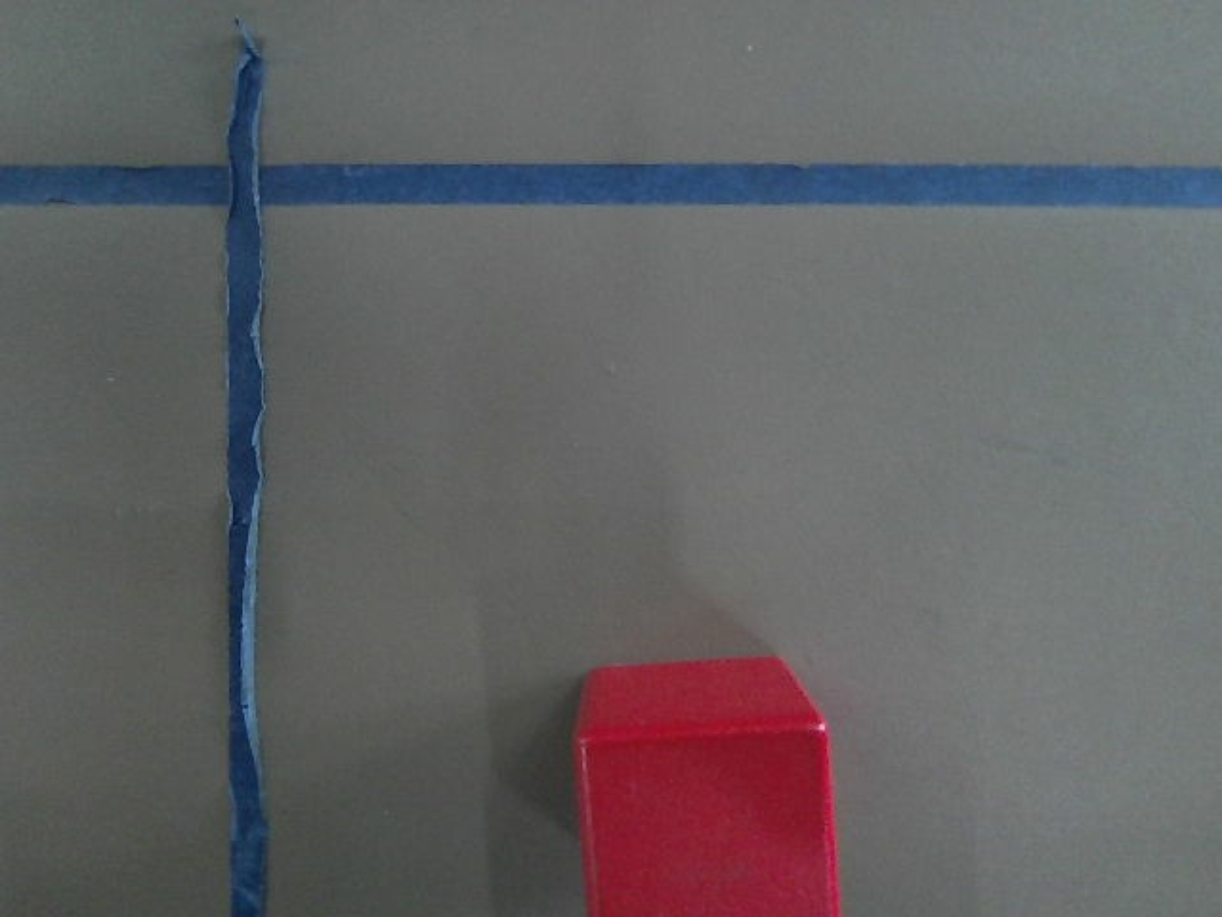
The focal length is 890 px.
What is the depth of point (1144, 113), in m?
0.215
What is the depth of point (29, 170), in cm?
21.8
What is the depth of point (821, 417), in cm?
21.9
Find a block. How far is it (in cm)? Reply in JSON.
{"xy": [707, 782], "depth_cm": 16.9}
